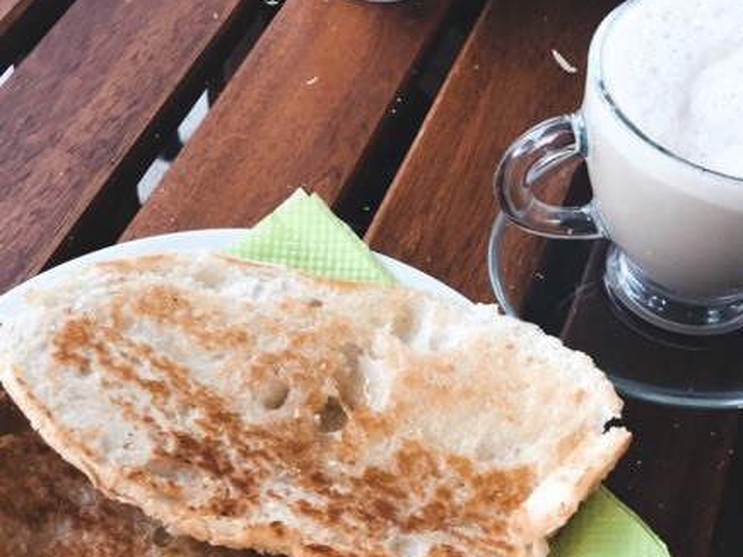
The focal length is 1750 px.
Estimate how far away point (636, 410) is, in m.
0.551
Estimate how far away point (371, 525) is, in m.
0.487
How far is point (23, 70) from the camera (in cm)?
62.0
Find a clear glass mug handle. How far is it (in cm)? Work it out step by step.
Location: (535, 170)
Endpoints: (540, 122), (550, 234)
Span in the image = √((550 − 540)² + (234 − 122)²) = 112 px
Real span ≈ 3.7 cm
Depth = focal length × real span ÷ span in the image = 1750 × 3.7 ÷ 112 = 57.8 cm
